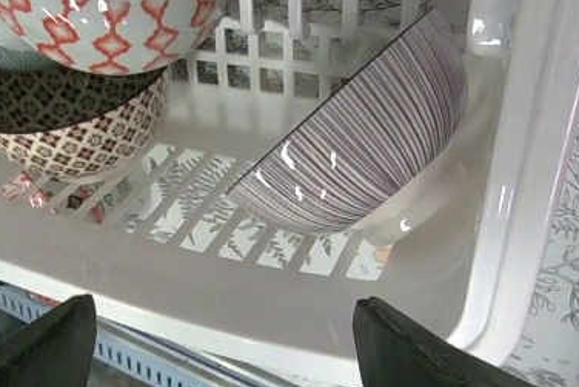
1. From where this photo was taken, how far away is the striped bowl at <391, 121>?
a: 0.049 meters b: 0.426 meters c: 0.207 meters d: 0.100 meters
c: 0.207 meters
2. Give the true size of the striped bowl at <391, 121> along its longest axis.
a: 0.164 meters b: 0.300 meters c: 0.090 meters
c: 0.090 meters
